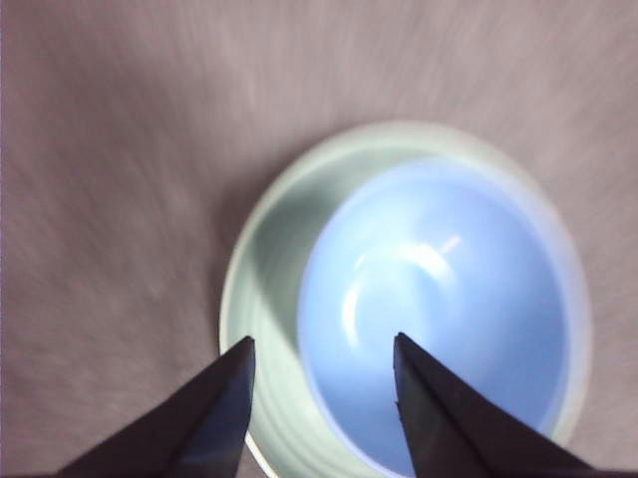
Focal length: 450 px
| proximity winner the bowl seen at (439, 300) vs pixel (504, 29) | bowl seen at (439, 300) |
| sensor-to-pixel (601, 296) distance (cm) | 30 |
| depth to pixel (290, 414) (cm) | 22 |
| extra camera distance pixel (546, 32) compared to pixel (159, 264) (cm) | 9 |
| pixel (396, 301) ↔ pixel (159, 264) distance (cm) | 13 |
